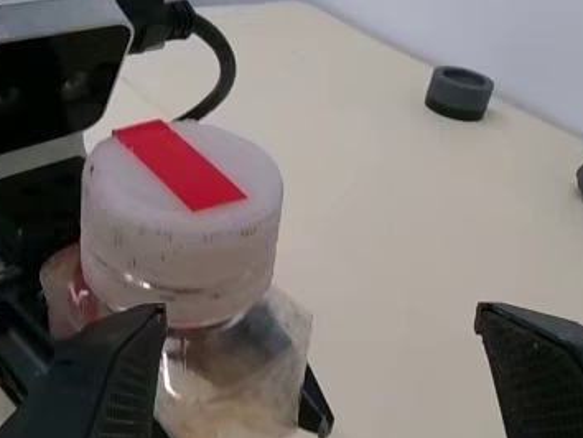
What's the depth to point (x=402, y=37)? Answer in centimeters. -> Roughly 83.3 cm
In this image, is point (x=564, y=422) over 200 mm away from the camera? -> No
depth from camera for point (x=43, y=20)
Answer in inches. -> Roughly 5.7 in
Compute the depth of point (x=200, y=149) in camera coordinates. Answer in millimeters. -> Roughly 134 mm
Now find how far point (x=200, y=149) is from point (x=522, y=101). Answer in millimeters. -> Roughly 671 mm
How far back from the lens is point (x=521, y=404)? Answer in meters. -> Roughly 0.090 m
